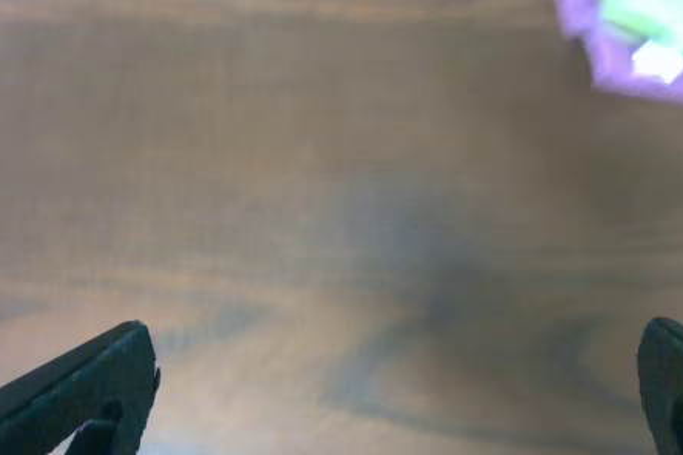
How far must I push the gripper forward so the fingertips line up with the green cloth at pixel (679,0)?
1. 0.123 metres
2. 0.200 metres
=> 2
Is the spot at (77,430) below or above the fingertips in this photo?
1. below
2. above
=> 1
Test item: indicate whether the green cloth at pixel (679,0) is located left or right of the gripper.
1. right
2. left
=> 1
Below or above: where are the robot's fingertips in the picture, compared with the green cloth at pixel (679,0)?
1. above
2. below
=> 2
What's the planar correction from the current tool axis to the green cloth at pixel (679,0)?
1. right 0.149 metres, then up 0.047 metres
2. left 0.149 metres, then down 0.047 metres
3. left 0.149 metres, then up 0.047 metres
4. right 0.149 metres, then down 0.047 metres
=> 1
